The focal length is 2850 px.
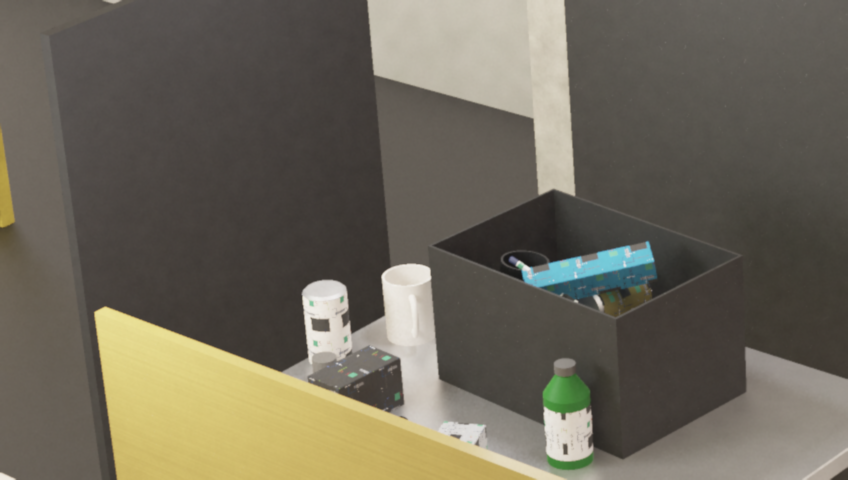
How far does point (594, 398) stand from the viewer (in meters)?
3.989

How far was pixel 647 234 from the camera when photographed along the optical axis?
4181 millimetres

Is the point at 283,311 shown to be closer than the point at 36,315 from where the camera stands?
Yes

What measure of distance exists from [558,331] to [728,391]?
0.951 ft

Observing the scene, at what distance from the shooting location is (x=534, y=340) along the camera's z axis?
13.274ft

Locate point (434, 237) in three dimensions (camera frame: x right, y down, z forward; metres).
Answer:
(0.025, -0.006, 6.856)

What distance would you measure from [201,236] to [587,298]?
0.667 metres

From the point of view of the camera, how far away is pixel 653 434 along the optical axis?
4.020 m

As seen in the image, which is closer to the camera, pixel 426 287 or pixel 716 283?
pixel 716 283

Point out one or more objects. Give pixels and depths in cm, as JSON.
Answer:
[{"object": "box", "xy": [596, 272], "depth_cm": 407.8}, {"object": "bottle", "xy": [568, 419], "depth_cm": 393.8}]

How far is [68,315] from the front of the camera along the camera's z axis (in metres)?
6.613

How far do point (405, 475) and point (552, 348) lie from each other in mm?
444

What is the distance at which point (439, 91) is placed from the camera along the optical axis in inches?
303.23

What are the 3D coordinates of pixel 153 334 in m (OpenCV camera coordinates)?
(-0.373, 0.130, 3.925)

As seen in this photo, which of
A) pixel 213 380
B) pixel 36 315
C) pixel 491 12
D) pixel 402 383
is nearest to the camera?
pixel 213 380

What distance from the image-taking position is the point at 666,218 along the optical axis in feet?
15.226

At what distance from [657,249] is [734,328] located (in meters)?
0.179

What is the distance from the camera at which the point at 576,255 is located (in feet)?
14.169
